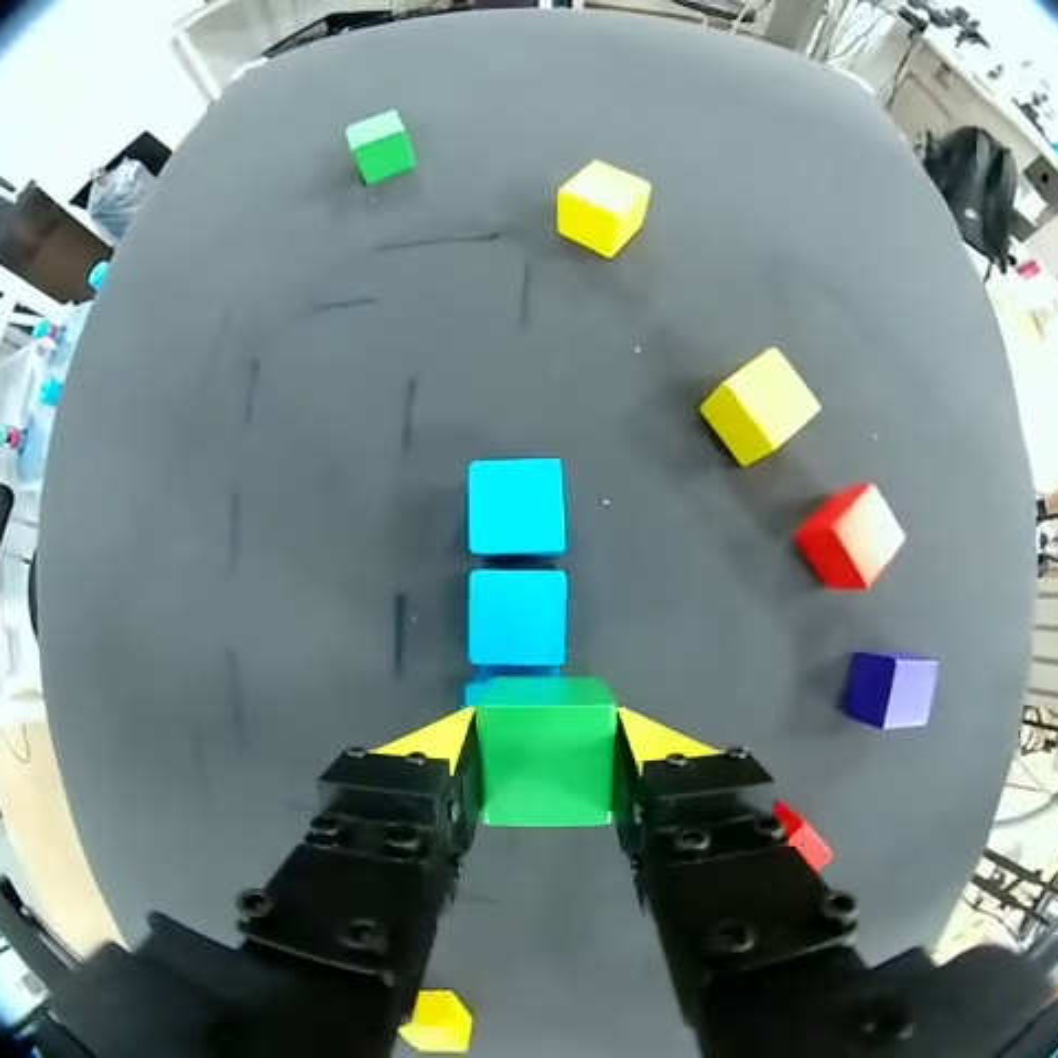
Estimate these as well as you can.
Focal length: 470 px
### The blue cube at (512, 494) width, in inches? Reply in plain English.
Something like 1 inch.

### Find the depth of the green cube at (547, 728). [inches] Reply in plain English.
4 inches from the camera.

